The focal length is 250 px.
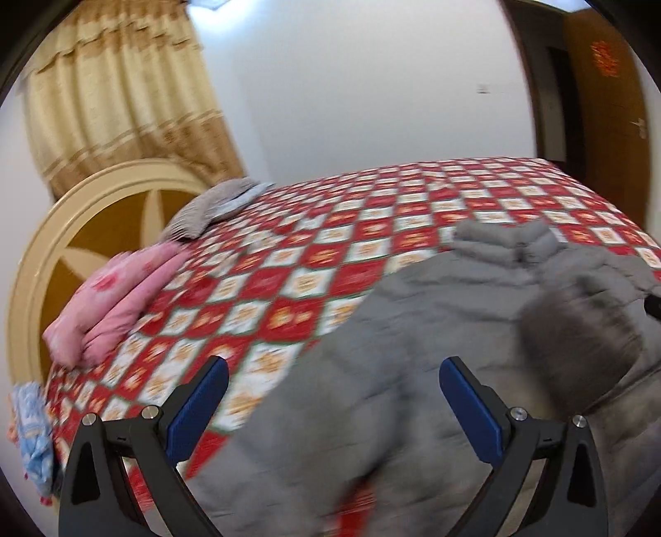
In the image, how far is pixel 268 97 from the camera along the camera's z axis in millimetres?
1708

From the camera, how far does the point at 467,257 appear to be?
0.342 meters

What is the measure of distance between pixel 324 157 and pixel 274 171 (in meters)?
0.495

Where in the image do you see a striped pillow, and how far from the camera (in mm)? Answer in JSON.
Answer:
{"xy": [209, 203], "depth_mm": 1145}

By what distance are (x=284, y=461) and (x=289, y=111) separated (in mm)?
2284

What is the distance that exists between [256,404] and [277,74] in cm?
234.0

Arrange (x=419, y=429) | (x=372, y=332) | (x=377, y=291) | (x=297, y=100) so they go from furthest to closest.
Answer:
1. (x=297, y=100)
2. (x=377, y=291)
3. (x=372, y=332)
4. (x=419, y=429)

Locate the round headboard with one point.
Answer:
(83, 215)

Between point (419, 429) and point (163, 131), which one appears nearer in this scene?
point (419, 429)

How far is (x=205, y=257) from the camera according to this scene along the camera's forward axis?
75.3 centimetres

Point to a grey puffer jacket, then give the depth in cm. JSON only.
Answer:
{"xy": [413, 331], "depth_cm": 26.3}

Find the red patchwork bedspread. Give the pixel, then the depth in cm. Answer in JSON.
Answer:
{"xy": [331, 248], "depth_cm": 55.8}

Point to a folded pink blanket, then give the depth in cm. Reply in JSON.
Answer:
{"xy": [116, 298], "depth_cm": 49.4}

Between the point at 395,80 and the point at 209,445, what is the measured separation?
222.5 cm

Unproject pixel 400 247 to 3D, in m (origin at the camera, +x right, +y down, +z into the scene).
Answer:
(0.132, -0.070, 0.477)

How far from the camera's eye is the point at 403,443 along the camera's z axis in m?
0.167

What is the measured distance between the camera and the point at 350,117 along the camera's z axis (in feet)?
5.598

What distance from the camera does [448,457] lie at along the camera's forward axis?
0.140 metres

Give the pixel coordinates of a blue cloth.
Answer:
(31, 430)

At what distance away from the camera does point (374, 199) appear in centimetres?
75.9

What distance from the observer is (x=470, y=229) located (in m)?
0.367

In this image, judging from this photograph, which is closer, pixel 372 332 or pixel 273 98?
pixel 372 332

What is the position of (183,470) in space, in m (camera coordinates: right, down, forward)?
(-0.180, 0.226, 0.201)
